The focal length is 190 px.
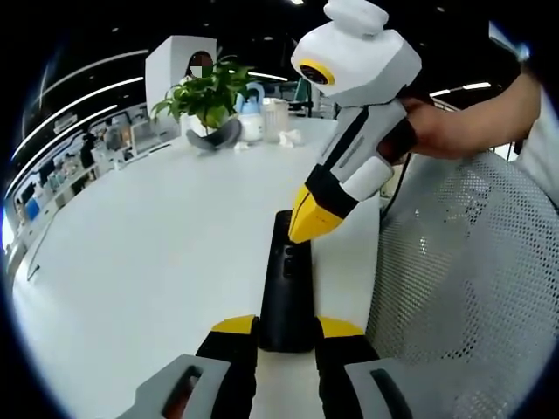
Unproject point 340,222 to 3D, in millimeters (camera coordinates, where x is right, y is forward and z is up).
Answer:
(36, 127, 2)

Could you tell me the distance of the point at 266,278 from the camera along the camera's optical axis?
0.476 feet

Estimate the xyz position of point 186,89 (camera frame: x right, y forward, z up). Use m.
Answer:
(-0.335, 0.408, 0.443)

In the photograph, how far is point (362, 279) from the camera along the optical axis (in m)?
0.15

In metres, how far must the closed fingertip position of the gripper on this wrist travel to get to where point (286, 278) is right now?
0.02

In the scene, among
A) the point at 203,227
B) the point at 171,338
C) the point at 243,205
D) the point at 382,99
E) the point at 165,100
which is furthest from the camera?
the point at 165,100

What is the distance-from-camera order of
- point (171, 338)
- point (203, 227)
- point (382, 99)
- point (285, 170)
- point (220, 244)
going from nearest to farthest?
point (382, 99) < point (171, 338) < point (220, 244) < point (203, 227) < point (285, 170)

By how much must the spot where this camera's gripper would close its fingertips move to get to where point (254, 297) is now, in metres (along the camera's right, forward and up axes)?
(-0.026, 0.016, -0.008)

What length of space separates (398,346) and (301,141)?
563mm

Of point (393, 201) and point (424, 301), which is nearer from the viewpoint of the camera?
point (424, 301)

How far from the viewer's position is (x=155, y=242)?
189mm

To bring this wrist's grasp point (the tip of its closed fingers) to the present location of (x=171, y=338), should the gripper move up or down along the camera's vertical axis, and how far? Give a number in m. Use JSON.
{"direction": "down", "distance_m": 0.038}

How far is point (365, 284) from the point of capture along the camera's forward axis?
0.482ft

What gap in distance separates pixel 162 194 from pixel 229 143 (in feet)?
0.95

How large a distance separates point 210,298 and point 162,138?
2.92 meters

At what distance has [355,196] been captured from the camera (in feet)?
0.35

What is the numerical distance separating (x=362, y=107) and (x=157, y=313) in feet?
0.77

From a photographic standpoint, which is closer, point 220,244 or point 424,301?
point 424,301

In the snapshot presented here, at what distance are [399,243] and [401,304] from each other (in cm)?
7.3

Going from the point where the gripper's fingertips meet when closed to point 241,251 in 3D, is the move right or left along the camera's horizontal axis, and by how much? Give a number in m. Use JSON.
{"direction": "left", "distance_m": 0.045}

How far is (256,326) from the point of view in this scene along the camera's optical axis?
3.79 inches

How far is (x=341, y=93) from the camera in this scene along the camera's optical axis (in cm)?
9.7

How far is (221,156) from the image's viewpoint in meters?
0.44

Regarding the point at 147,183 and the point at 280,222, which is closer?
the point at 280,222

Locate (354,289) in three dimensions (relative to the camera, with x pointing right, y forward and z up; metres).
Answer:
(0.055, 0.144, -0.055)

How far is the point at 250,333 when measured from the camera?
0.08 meters

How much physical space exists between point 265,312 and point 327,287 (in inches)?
2.25
